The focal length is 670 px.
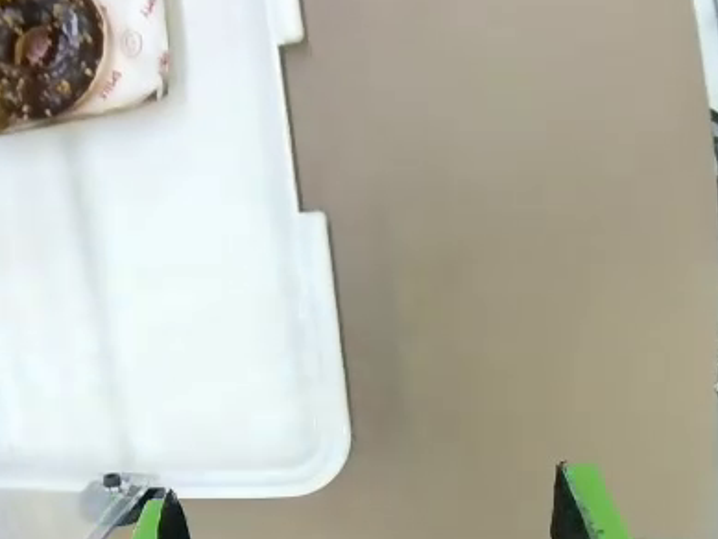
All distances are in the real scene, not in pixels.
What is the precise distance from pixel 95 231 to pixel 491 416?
28.4cm

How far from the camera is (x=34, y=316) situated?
422 mm

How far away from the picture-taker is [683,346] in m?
0.405

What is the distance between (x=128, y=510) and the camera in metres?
0.389

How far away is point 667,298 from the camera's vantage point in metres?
0.401

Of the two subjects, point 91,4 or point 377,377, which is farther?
point 377,377

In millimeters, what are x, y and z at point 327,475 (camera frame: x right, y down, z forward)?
(-19, 129, 408)

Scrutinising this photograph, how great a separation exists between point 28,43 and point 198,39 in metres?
0.108

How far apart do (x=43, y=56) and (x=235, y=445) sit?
10.94 inches

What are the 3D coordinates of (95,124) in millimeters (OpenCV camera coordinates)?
(-166, -94, 395)

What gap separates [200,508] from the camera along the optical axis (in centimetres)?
44.8

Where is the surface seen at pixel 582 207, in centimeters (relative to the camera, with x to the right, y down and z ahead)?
(13.7, -3.8, 39.4)

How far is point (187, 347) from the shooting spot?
416 millimetres

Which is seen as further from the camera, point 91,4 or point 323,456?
point 323,456

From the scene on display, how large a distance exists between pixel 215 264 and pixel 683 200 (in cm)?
29.7

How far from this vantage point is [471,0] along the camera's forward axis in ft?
1.229

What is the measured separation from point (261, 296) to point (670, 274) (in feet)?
0.854

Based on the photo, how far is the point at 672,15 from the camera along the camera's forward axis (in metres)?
0.367

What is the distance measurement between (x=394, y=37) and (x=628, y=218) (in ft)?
0.589

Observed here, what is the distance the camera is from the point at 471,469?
1.413ft
